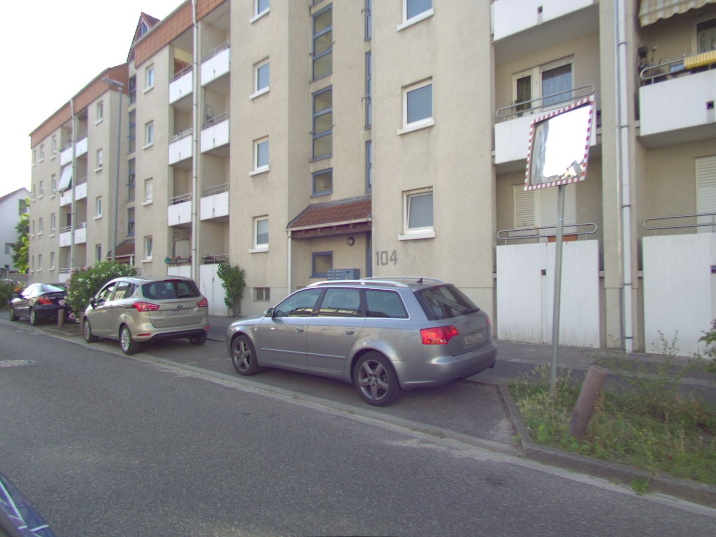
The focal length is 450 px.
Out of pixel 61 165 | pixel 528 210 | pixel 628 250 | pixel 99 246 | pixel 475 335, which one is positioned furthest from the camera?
pixel 61 165

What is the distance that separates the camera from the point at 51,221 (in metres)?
32.6

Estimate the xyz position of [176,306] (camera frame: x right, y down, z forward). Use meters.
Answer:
(-3.71, 0.74, 9.11)

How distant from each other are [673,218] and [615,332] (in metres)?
2.22

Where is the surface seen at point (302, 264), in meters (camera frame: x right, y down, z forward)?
(-1.89, -0.14, 15.28)

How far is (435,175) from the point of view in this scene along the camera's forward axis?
36.4ft

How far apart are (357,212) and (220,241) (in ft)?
28.1

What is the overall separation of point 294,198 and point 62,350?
7878mm

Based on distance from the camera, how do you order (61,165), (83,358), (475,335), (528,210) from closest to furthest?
(475,335) → (83,358) → (528,210) → (61,165)

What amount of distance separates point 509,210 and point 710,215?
395 centimetres

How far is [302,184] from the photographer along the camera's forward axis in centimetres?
1539

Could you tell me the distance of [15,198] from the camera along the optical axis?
5809 centimetres

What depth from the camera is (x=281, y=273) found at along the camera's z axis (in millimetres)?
14953

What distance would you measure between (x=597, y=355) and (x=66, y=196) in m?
33.6

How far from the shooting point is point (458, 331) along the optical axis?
498cm

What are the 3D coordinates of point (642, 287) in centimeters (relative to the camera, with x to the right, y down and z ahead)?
(526, 34, 826)

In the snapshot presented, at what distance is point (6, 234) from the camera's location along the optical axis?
57200 millimetres

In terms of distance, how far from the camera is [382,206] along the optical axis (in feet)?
39.9

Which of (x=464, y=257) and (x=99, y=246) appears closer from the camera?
(x=464, y=257)

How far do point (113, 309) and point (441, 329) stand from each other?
7541mm

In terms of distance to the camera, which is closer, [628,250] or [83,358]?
[628,250]

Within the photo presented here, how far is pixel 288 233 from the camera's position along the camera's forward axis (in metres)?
14.6

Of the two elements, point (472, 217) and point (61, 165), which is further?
point (61, 165)
